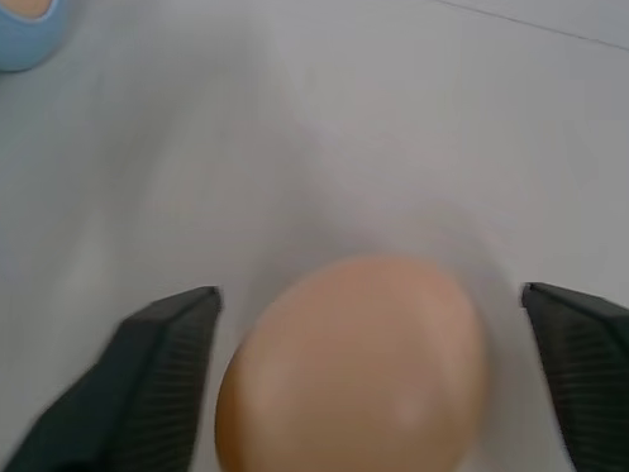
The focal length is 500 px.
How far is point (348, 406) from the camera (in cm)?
7.4
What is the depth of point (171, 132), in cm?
15.6
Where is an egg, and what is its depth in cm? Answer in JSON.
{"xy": [353, 394], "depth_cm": 7.5}
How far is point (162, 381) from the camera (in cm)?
6.7
